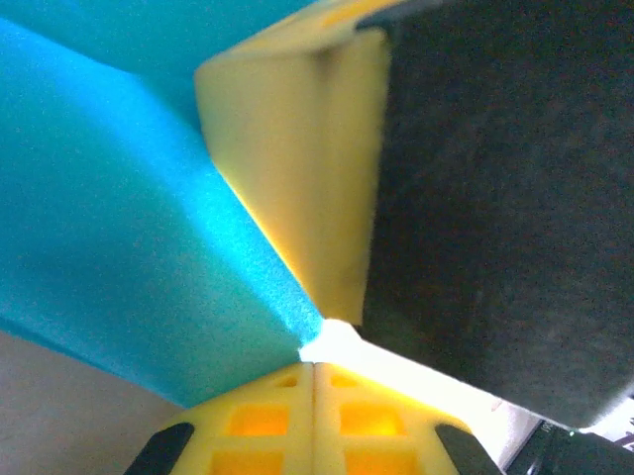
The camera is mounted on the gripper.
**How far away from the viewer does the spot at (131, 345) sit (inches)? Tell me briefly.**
Around 2.5 in.

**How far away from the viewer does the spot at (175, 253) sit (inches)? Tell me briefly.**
Around 2.6 in.

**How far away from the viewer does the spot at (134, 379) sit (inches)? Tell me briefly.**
Around 2.6 in.

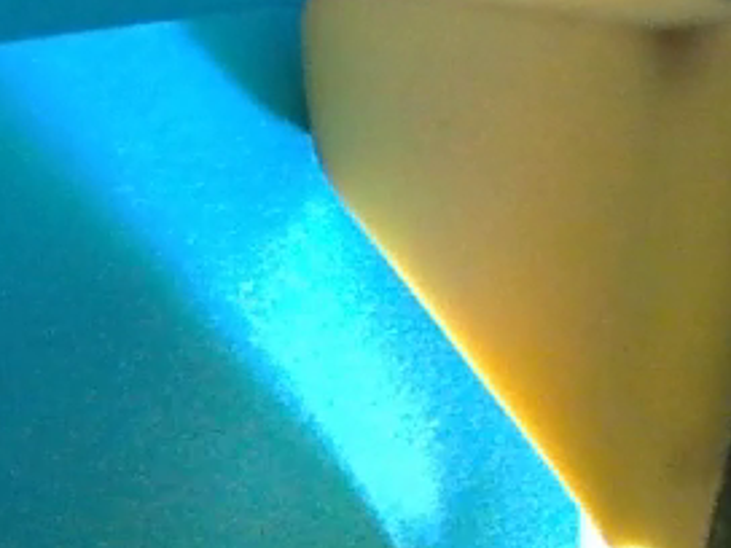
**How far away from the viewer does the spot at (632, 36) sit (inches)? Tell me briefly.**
Around 1.6 in.

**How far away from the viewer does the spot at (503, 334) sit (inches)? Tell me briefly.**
Around 2.4 in.

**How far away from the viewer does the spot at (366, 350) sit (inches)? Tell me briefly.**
Around 3.3 in.

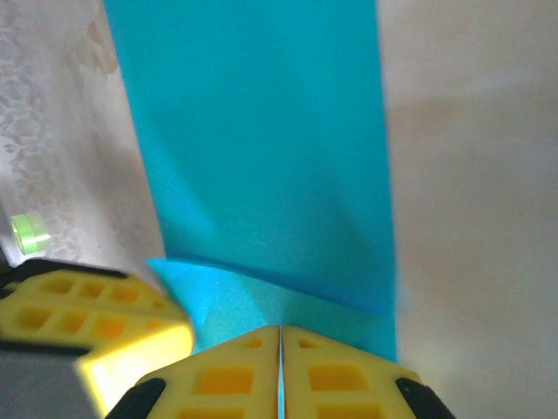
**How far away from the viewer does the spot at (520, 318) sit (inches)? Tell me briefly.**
Around 2.1 in.

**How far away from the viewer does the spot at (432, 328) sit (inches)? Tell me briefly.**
Around 2.5 in.

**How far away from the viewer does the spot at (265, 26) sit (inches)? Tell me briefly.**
Around 2.9 in.

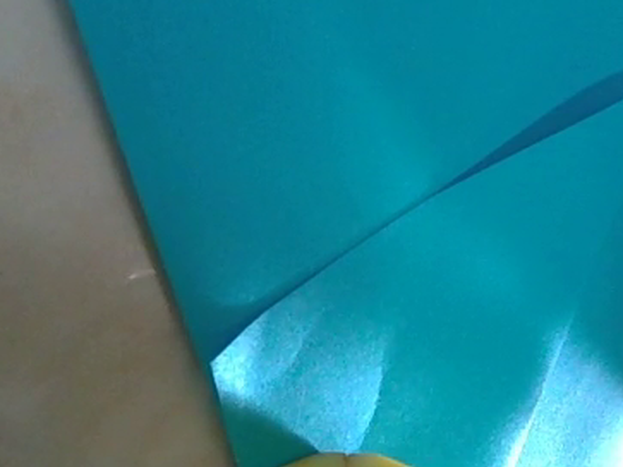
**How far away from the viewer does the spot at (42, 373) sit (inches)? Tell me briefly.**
Around 2.6 in.

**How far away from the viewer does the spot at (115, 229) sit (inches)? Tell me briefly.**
Around 2.7 in.

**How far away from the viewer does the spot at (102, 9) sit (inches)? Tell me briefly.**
Around 2.5 in.

